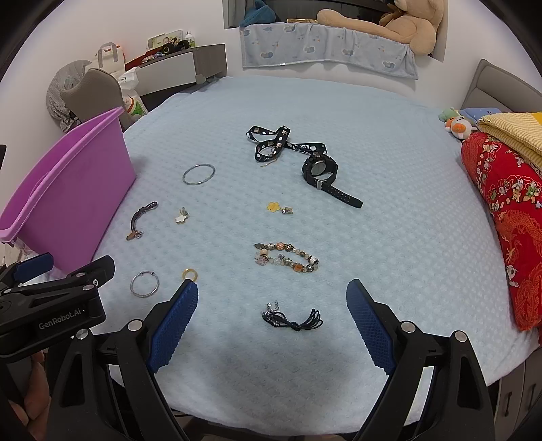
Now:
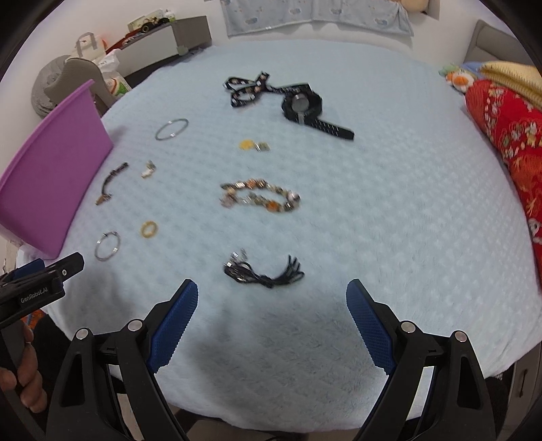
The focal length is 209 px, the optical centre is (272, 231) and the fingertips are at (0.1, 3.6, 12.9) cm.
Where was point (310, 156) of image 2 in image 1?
[326, 223]
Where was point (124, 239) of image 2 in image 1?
[163, 280]
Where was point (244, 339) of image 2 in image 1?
[277, 367]
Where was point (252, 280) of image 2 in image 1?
[285, 325]
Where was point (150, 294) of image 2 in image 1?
[196, 334]
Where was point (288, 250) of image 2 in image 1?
[310, 304]
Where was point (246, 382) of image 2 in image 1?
[279, 397]
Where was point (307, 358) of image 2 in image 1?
[322, 379]
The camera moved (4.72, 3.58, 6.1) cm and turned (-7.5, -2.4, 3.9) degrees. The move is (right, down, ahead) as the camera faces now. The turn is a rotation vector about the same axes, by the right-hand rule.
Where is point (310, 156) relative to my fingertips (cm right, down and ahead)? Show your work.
Match in image 1: (326, 223)
Lens distortion: too large to triangulate
Estimated depth ≈ 25.4 cm
Right of the camera ≈ 4.9 cm
Down from the camera ≈ -9.7 cm
From the fingertips = (right, down, depth) − fingertips = (4.9, -9.7, 25.4) − (0.1, 3.6, 12.9) = (4.8, -13.3, 12.5) cm
Is that point where the fingertips would close? no
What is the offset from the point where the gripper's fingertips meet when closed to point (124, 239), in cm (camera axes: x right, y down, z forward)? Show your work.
Match in image 1: (163, 280)
Lens distortion: too large to triangulate
Estimated depth ≈ 21.6 cm
Right of the camera ≈ -18.8 cm
Down from the camera ≈ 1.0 cm
From the fingertips = (right, down, depth) − fingertips = (-18.8, 1.0, 21.6) − (0.1, 3.6, 12.9) = (-18.9, -2.6, 8.7) cm
Is that point where the fingertips would close? no
